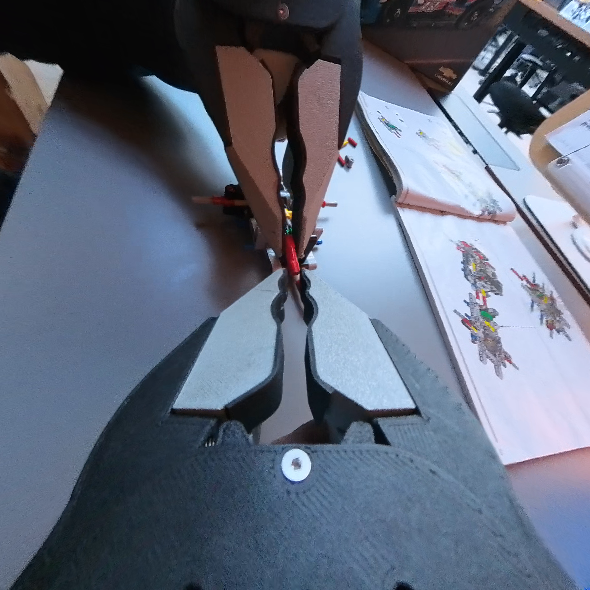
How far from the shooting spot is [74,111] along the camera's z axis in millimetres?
218

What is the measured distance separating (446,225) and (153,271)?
315 millimetres

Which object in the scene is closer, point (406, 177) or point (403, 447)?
point (403, 447)

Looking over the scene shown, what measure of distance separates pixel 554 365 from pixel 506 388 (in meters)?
0.079

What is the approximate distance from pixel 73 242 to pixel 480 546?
0.756 ft

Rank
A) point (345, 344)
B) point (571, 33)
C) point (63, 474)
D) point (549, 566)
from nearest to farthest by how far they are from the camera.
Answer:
1. point (549, 566)
2. point (345, 344)
3. point (63, 474)
4. point (571, 33)

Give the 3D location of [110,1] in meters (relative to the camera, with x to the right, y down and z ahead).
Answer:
(-0.135, -0.214, 0.181)

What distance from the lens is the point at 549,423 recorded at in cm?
20.5

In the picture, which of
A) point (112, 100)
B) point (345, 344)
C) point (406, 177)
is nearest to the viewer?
point (345, 344)

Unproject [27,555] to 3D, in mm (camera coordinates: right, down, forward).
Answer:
(-108, 106, 100)

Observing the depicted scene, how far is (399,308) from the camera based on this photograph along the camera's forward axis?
222 millimetres

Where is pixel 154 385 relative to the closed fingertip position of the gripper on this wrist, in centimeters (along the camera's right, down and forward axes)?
(-3.9, 4.0, -8.3)

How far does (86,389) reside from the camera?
131 millimetres

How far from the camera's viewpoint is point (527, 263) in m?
0.311

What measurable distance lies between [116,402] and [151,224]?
0.411 feet

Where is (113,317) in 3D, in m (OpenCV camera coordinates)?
(-0.111, 0.014, 0.151)

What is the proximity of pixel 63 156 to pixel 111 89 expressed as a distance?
0.108 m

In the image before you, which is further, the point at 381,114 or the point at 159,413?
the point at 381,114

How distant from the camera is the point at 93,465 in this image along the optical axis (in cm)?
5.3

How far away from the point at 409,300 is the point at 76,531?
0.238m

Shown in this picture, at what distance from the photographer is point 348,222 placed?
0.256 m

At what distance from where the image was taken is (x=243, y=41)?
122 millimetres

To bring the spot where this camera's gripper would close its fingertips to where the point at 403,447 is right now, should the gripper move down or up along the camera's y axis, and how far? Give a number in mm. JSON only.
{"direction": "down", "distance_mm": 49}

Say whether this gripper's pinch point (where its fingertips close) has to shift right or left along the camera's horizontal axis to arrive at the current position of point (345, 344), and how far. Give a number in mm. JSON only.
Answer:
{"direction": "right", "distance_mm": 18}

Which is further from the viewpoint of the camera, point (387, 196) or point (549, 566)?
point (387, 196)

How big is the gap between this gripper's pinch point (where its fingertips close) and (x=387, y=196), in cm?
21.2

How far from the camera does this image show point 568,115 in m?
0.325
